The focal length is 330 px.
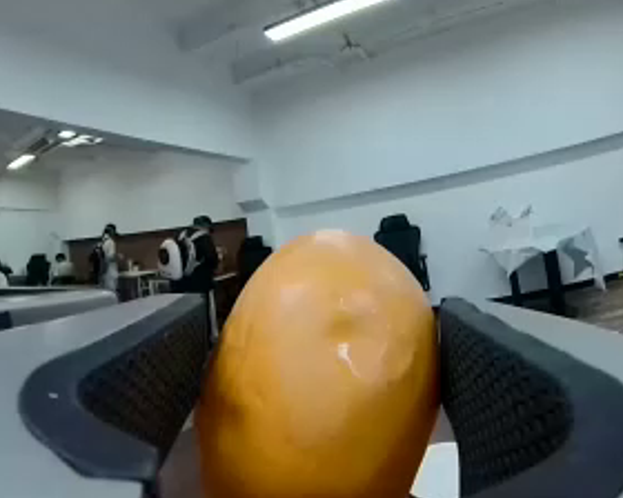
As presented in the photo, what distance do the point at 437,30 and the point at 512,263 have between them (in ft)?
9.416

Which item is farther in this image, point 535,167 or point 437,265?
point 437,265

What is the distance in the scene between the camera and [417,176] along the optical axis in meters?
3.894

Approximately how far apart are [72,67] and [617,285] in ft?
18.721

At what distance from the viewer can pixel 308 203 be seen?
15.108 feet

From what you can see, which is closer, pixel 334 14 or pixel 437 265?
pixel 334 14

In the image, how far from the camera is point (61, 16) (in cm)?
205.4

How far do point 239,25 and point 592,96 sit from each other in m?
4.112

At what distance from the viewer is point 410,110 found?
3.761m

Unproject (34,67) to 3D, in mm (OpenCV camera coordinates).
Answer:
(-2244, -1251, 1963)

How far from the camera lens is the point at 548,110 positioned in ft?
10.076

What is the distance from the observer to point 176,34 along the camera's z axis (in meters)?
3.276

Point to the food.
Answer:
[321,379]

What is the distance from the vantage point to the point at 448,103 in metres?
3.545

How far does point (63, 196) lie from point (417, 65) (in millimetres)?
8600

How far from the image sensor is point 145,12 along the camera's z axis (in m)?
2.838

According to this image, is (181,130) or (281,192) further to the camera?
(281,192)

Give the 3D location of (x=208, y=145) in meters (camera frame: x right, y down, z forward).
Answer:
(-1.251, -1.183, 3.795)
